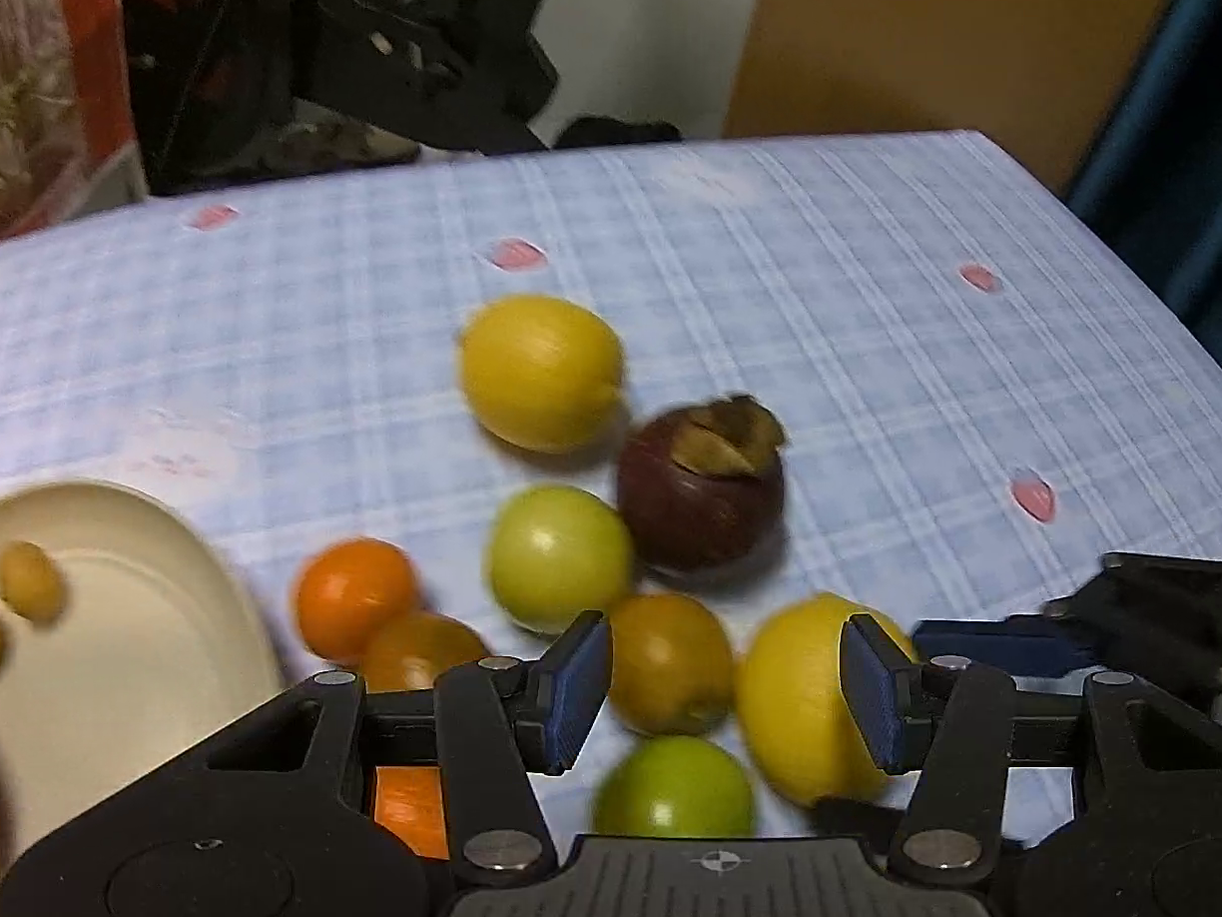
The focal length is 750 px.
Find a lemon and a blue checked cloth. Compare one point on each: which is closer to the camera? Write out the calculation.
Lemon: pixel (538, 361), depth ≈ 22.4 cm
Blue checked cloth: pixel (960, 366), depth ≈ 32.3 cm
Compare the depths: 22.4 < 32.3
Closer: lemon
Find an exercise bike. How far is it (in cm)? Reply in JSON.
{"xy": [250, 9], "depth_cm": 73.1}
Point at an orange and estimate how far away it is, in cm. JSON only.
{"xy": [355, 586], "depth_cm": 18.0}
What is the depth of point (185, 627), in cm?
17.0
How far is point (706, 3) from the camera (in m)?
1.03
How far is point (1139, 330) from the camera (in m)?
0.38
